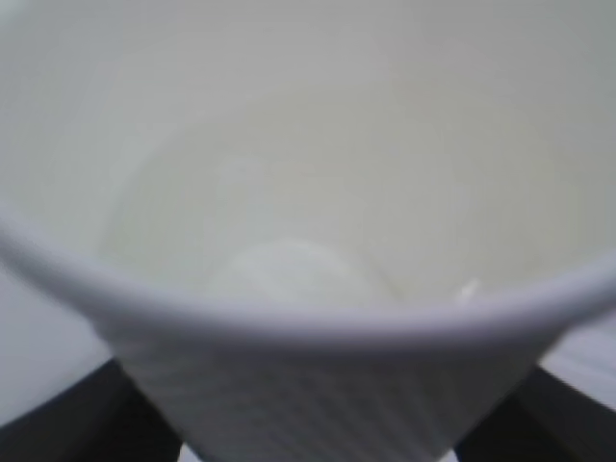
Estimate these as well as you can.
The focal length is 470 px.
Q1. What's the camera depth reading for the point at (50, 308)? Roughly is fine. Spell it out.
A1. Thirty-eight centimetres.

Q2. Out of the point at (39, 378) and the point at (581, 427), which one is the farther away?
A2. The point at (39, 378).

Q3. Find the distance between the point at (74, 349) and the camera. Roughly is fine. Spell it out.
A3. Forty-one centimetres.

